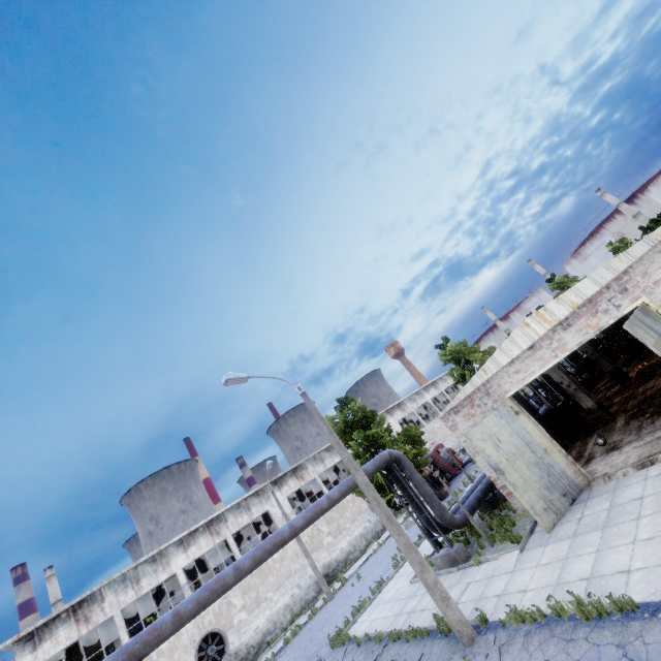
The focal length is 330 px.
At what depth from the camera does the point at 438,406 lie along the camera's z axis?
52.8 meters

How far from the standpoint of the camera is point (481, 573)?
12.0 m

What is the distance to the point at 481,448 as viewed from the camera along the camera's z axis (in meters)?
12.2

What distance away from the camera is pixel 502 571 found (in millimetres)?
11078

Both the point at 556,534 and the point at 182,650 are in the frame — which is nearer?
the point at 556,534

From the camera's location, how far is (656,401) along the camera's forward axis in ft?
47.2

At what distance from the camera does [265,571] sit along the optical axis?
88.6 feet

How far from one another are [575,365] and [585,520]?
19188 millimetres

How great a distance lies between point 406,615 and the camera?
1330cm

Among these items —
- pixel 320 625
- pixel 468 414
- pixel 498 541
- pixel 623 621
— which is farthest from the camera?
pixel 320 625

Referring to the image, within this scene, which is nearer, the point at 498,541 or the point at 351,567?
the point at 498,541

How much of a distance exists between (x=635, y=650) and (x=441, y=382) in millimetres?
48280

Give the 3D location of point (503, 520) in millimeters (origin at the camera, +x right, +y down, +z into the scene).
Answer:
(7455, 8167, 14242)

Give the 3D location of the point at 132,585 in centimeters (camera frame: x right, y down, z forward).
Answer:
(-1401, 1803, 2341)

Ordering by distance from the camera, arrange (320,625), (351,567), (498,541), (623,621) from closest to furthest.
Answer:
(623,621) < (498,541) < (320,625) < (351,567)

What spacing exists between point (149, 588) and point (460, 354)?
2949cm

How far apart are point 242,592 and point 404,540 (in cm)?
2267

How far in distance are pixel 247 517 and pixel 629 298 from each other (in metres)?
30.5

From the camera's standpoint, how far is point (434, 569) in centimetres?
1544

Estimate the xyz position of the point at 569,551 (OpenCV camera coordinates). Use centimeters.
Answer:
(693, 639, 958)

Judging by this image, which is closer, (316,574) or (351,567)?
(316,574)

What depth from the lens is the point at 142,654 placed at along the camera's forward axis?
8.62 meters

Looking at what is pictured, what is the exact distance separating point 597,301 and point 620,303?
1.86 ft
